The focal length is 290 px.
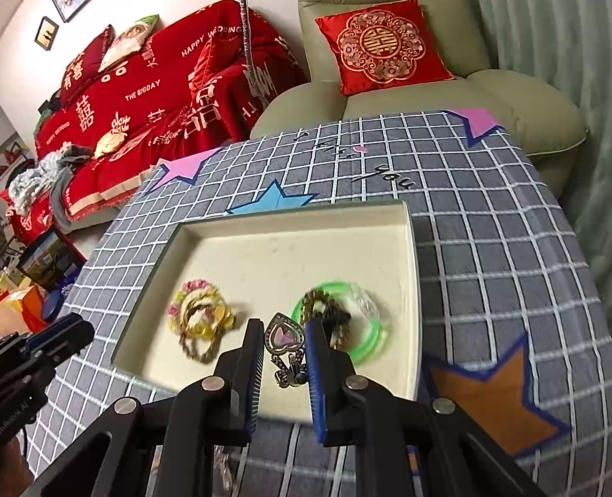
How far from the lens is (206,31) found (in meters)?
1.166

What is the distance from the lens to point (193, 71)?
4.267 feet

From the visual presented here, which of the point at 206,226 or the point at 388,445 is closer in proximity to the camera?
the point at 388,445

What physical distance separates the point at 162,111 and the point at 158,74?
0.802ft

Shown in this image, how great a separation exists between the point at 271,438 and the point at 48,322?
0.666 metres

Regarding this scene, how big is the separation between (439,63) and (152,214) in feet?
3.296

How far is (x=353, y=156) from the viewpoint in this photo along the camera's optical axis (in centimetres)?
41.8

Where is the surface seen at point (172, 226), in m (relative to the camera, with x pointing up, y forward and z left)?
(0.037, 0.432, 0.215)

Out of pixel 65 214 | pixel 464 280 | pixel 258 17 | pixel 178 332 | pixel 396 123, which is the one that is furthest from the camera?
pixel 65 214

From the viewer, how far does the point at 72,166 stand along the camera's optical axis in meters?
1.416

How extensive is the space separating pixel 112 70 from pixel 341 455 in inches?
85.37

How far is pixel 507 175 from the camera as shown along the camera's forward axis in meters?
0.307

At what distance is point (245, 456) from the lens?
0.187 metres

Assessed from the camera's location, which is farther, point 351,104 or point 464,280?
point 351,104

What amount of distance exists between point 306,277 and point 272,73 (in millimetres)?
1201

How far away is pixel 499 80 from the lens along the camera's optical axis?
67.1 centimetres

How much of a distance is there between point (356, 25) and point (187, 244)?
3.213 ft

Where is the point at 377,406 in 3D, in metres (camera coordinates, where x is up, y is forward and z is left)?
(-0.041, 0.066, -0.019)

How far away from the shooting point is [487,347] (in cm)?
19.5

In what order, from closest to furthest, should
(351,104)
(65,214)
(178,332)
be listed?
(178,332), (351,104), (65,214)

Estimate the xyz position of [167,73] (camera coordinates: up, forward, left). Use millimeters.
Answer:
(1035, 1327, 781)

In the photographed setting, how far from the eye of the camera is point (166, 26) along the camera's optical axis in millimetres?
1255

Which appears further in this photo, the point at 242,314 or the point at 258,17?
the point at 258,17
